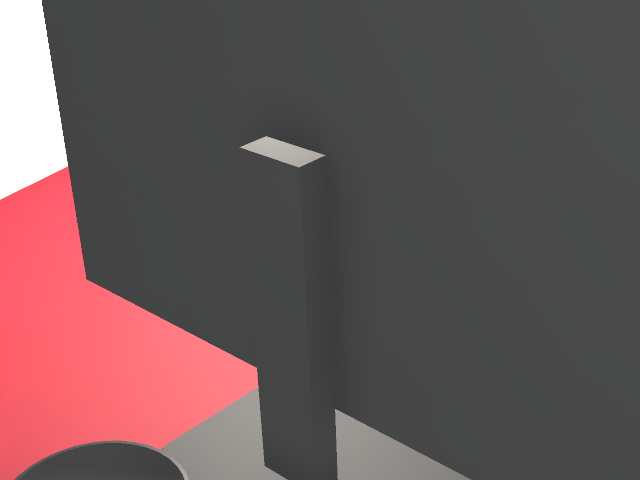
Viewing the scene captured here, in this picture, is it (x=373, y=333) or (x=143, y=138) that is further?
(x=143, y=138)

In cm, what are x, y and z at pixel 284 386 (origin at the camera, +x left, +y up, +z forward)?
(2.6, -10.7, 76.3)

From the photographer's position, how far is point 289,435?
0.782 m

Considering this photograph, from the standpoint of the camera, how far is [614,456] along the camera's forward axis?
0.606 metres

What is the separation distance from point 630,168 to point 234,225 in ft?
1.095

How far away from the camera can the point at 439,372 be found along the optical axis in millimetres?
683

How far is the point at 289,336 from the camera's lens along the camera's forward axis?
2.416 ft

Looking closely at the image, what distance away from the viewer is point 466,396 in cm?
67.3

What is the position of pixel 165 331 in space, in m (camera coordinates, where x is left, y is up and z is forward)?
(0.151, -0.090, 1.022)

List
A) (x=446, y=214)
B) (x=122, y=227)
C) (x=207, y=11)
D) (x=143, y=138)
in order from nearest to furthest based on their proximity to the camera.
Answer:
1. (x=446, y=214)
2. (x=207, y=11)
3. (x=143, y=138)
4. (x=122, y=227)

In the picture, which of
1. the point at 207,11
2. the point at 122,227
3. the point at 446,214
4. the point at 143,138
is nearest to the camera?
the point at 446,214

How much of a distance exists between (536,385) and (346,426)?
0.266m

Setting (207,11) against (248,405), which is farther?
(248,405)

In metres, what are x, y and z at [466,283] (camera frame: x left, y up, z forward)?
(-0.089, -0.027, 0.637)

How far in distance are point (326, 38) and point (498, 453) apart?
0.937 feet

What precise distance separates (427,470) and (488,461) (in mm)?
135

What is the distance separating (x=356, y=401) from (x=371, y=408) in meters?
0.014

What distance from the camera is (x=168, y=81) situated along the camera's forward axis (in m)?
0.769

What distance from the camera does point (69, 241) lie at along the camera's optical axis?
47.39 inches

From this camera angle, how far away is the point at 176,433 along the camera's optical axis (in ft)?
2.881

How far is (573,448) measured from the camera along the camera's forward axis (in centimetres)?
62.6

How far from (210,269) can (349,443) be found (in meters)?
0.180

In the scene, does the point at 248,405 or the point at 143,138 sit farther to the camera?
the point at 248,405
